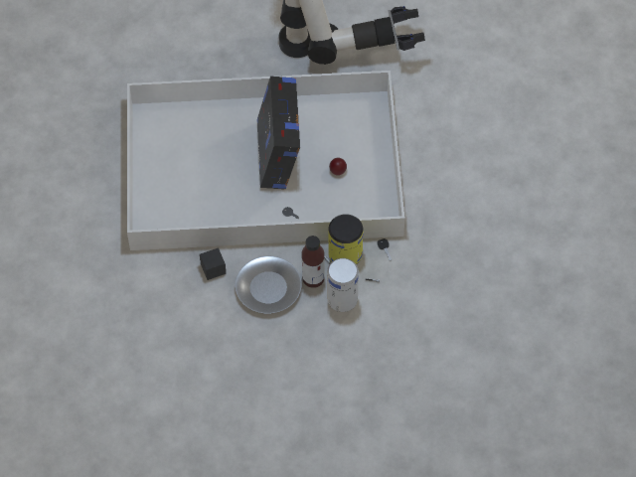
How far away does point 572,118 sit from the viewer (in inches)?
158.35

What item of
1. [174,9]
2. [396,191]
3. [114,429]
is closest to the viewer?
[114,429]

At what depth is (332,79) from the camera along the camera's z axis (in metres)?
4.011

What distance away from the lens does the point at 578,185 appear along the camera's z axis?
392.6cm

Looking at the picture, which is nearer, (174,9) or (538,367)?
(538,367)

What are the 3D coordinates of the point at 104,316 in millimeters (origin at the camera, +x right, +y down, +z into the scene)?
(-456, 167, 3757)

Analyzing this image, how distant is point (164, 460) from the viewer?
11.744 feet

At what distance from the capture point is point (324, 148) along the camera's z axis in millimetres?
3979

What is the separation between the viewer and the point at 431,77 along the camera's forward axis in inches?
160.92

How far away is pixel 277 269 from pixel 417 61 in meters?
0.656

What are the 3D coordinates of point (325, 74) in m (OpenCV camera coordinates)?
(0.017, -0.375, 4.001)

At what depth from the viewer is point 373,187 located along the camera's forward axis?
3.923 meters

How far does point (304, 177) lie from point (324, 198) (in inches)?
2.82

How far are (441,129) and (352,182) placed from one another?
0.252 meters

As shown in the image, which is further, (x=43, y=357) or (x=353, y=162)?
(x=353, y=162)

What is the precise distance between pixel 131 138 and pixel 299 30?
465 millimetres

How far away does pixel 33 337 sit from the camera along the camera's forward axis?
373.2cm

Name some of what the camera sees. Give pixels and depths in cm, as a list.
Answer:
- plate [268,284]: 379.1 cm
